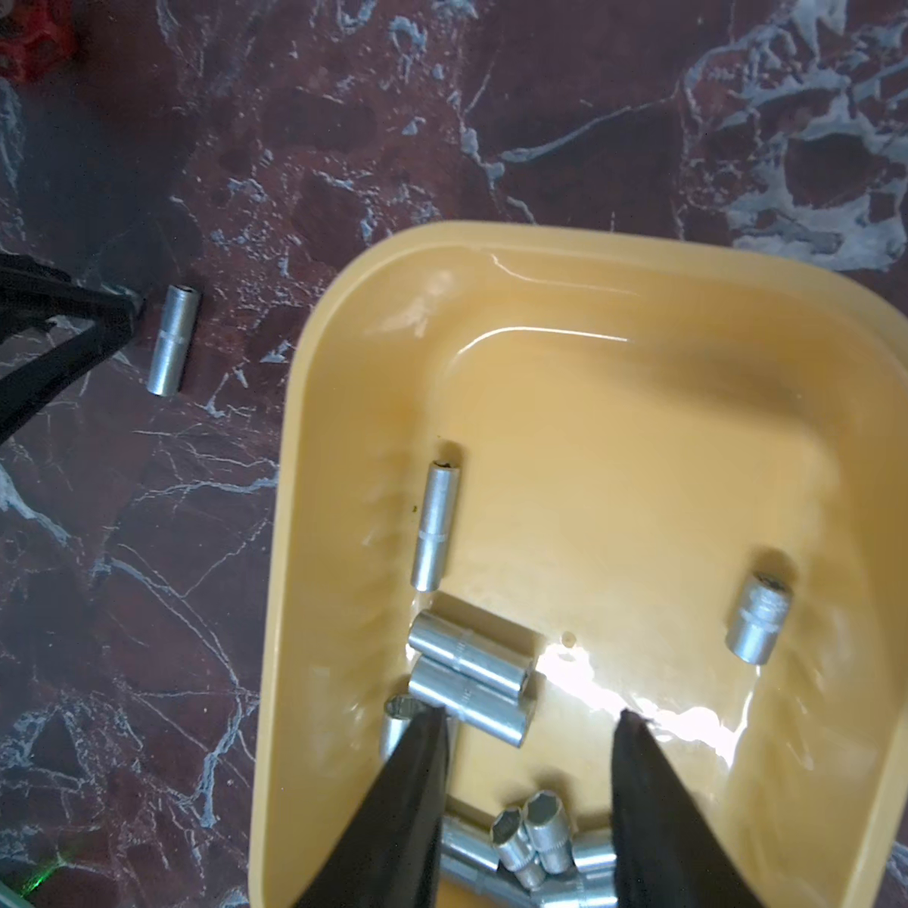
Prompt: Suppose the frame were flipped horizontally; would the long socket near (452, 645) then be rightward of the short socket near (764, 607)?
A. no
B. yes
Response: B

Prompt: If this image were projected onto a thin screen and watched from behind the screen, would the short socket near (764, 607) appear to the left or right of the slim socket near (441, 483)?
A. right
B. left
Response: B

